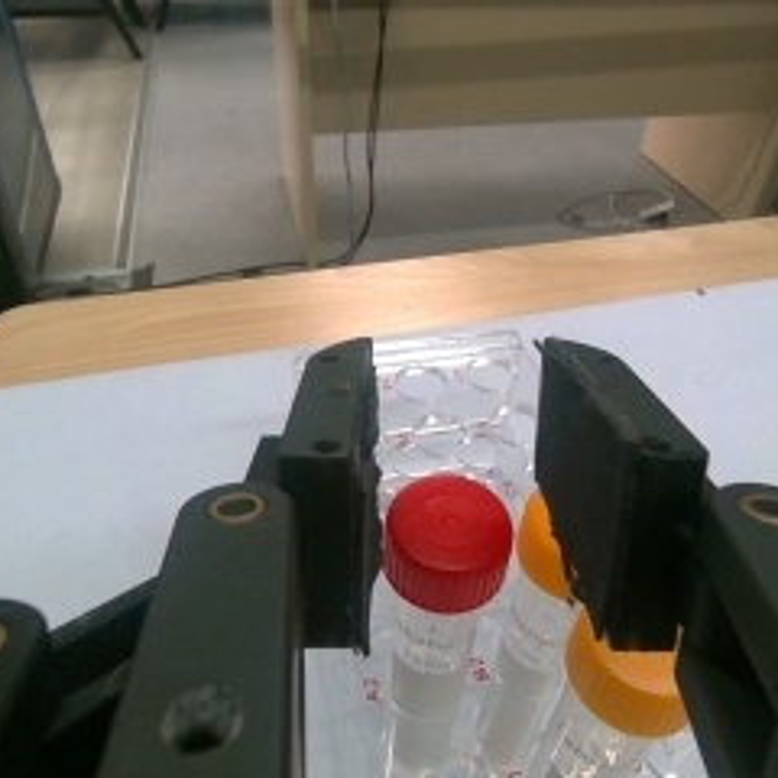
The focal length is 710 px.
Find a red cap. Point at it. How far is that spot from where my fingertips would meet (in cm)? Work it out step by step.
Where the fingertips would meet: at (447, 401), depth ≈ 11.2 cm
Red cap: at (448, 533), depth ≈ 9.6 cm
Ahead = object depth − fingertip depth = 9.6 − 11.2 = -1.6 cm
Right of the fingertips ≈ -0.1 cm
Down from the fingertips ≈ 1.8 cm
Total distance = √(ahead² + right² + down²) = √((-1.6)² + (-0.1)² + 1.8²) = 2.4 cm
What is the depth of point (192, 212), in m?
1.913
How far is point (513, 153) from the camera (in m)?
2.204
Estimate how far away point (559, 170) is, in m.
2.114
